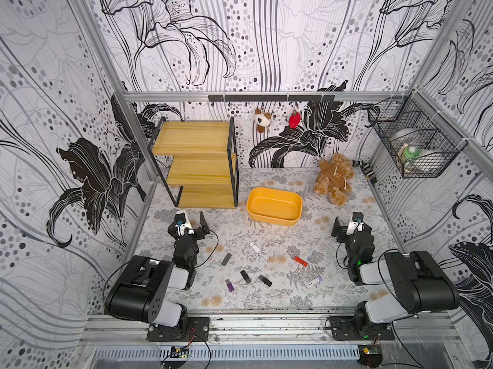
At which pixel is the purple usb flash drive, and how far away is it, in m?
(230, 285), 0.847 m
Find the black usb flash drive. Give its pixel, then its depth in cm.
(243, 273), 87.4 cm
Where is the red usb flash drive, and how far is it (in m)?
(299, 259), 0.903 m
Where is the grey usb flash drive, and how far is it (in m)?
(227, 258), 0.922 m
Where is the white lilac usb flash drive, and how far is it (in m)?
(316, 281), 0.851 m
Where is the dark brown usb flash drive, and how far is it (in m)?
(261, 277), 0.863 m
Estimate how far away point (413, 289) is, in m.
0.449
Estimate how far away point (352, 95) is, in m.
0.950
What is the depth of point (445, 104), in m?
0.794
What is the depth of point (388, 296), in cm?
55.5
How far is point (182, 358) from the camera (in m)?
0.735
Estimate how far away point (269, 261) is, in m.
0.908
